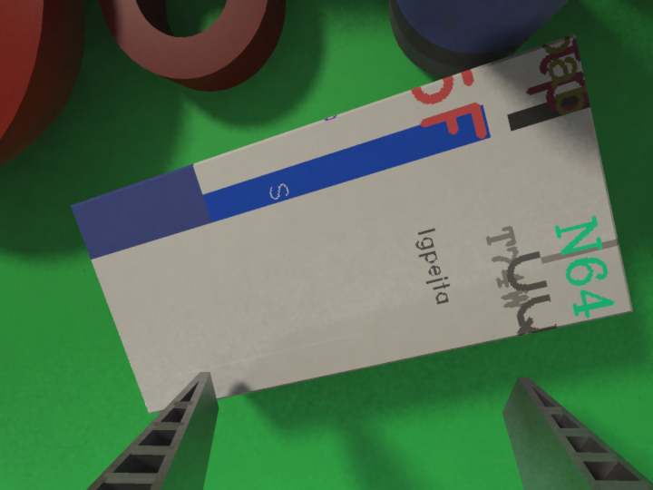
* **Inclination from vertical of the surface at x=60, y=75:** 23°
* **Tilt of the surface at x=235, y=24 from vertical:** 90°
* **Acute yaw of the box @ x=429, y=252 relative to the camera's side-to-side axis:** 17°
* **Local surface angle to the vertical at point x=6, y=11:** 90°
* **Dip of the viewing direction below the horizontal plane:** 77°
